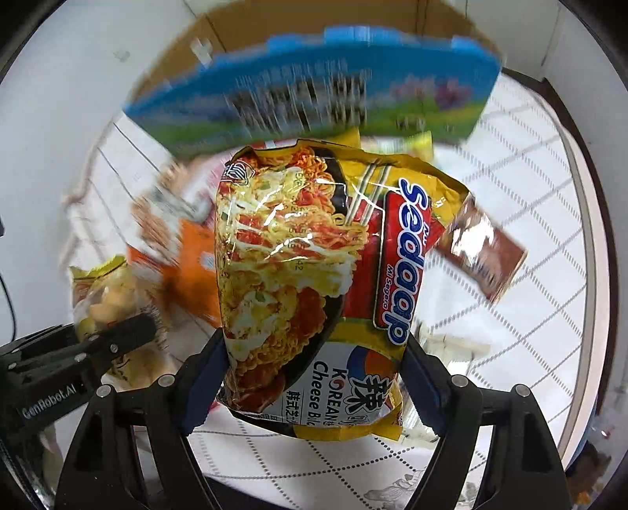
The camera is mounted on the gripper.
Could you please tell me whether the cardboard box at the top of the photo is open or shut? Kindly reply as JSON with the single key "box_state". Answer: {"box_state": "open"}
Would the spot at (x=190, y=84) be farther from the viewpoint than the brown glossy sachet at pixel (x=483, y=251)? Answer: No.
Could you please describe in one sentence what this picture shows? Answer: A black gripper reaches towards a Sedaap Korean cheese noodle packet above a round white quilted surface, with other snack packets and a blue cardboard box around it.
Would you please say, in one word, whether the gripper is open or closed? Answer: Open
